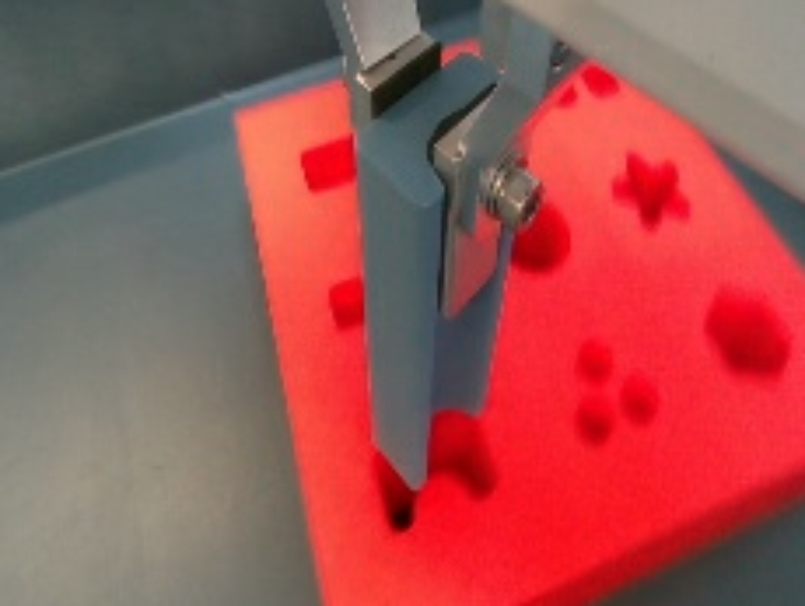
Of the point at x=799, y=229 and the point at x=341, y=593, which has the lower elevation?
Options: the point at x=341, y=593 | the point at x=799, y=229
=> the point at x=799, y=229
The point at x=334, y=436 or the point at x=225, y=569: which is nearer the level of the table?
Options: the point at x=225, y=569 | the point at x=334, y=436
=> the point at x=225, y=569
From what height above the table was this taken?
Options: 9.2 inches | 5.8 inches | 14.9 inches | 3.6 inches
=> 9.2 inches
